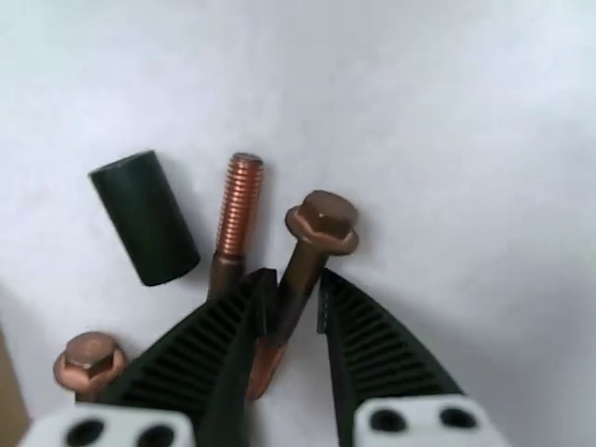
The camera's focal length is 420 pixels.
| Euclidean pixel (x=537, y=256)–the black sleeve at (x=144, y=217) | 112 millimeters |
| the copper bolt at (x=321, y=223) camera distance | 112 millimeters |
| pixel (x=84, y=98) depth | 121 millimeters |
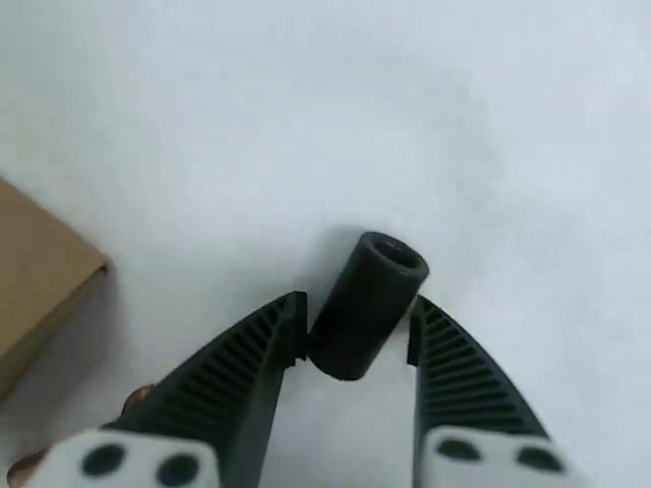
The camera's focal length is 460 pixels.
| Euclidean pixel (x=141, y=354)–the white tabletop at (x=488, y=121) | 112 millimeters |
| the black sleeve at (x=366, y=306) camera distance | 113 millimeters |
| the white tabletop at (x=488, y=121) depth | 103 millimeters |
